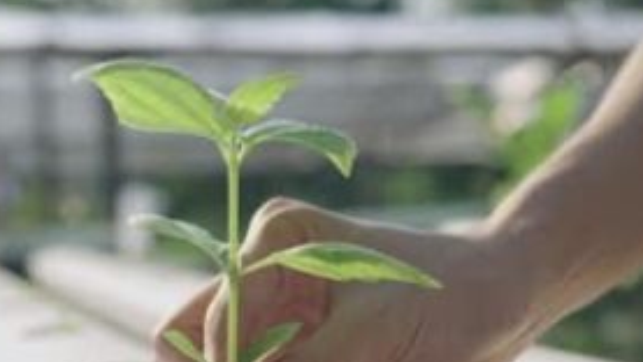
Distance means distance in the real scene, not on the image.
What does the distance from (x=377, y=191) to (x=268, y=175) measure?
137 centimetres

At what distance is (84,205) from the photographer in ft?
32.1

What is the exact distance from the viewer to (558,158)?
92 centimetres

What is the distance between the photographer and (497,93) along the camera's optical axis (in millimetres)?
5256

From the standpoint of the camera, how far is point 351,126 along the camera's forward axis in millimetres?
14301

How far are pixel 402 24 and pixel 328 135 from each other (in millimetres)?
10442

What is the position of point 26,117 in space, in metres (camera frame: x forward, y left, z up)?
(13.46, 3.21, 0.70)

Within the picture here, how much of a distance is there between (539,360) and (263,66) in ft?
31.1

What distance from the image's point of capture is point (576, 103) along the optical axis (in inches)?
166

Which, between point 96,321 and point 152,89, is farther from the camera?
point 96,321

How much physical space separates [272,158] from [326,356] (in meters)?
14.7

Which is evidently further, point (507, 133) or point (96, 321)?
point (507, 133)

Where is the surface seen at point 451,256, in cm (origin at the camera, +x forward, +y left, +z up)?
(82, -8, -5)

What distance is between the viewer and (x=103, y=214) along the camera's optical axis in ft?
22.0

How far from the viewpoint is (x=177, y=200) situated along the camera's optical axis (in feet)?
41.1

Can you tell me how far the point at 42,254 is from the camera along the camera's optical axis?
392 centimetres

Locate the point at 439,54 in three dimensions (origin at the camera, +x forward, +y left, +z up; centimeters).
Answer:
(560, -52, 56)

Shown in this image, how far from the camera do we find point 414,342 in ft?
2.58

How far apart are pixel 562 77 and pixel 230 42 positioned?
5005 millimetres

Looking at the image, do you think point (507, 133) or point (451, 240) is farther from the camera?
point (507, 133)

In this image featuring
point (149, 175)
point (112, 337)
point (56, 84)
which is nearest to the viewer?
point (112, 337)

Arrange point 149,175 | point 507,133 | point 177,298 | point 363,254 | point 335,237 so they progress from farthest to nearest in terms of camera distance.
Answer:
1. point 149,175
2. point 507,133
3. point 177,298
4. point 335,237
5. point 363,254

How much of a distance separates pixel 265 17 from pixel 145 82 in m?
11.8
